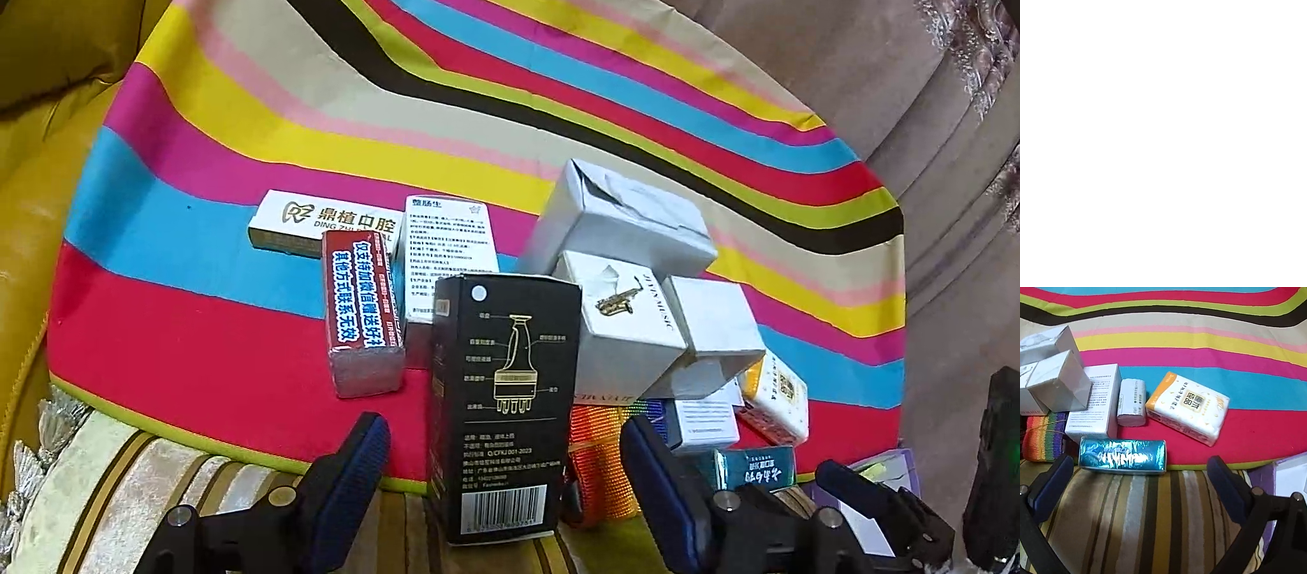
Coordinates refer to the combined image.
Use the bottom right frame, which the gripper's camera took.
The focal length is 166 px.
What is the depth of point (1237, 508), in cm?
6.1
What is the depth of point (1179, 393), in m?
0.155
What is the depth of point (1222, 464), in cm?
9.0
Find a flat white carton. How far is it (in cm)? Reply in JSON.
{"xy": [1095, 401], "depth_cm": 15.1}
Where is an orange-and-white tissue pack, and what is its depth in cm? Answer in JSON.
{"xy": [1188, 408], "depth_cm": 14.6}
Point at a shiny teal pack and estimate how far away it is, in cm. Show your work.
Position in the image: (1123, 453)
Edges: (1121, 473), (1123, 439)
Size in the image = sqrt((1123 - 1121)^2 + (473 - 439)^2) = 34 px
Physical size: about 2.6 cm
Distance = focal length * physical size / size in the image = 166 * 2.6 / 34 = 12.7 cm
